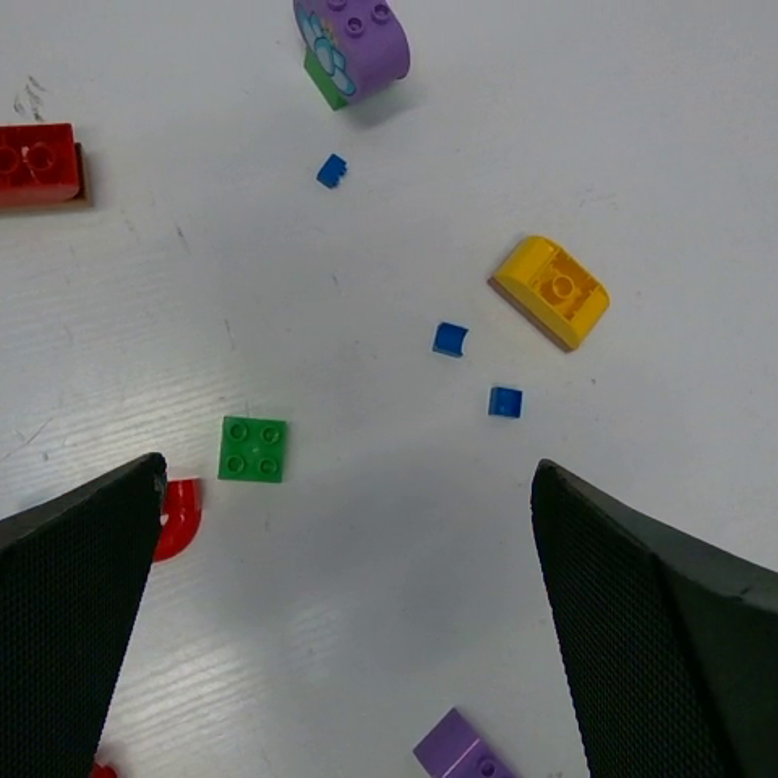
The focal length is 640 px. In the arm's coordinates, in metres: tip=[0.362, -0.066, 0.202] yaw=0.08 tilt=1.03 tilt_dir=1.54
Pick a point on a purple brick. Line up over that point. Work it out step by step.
Purple brick: pixel (454, 752)
Where the gripper would land: (295, 476)
Error right in the image ≈ 0.084 m
Error up in the image ≈ -0.140 m
Image right, in the arm's axes = (cos(yaw), sin(yaw)) = (cos(0.08), sin(0.08)) = (0.997, 0.080)
Image up, in the arm's axes = (-sin(yaw), cos(yaw)) = (-0.080, 0.997)
Move = error right × image right + error up × image up = 0.084 × (0.997, 0.080) + (-0.140) × (-0.080, 0.997) = (0.095, -0.133) m
New position = tip + move = (0.362, -0.066) + (0.095, -0.133) = (0.457, -0.199) m
Distance to move = √(0.095² + (-0.133)²) = 0.163 m
Lined up before the move (within 0.02 m)? 0.163 ≥ 0.02, so no
